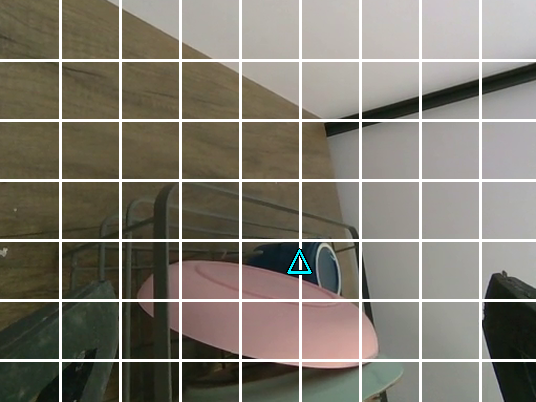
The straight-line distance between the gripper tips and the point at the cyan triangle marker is 39 cm.
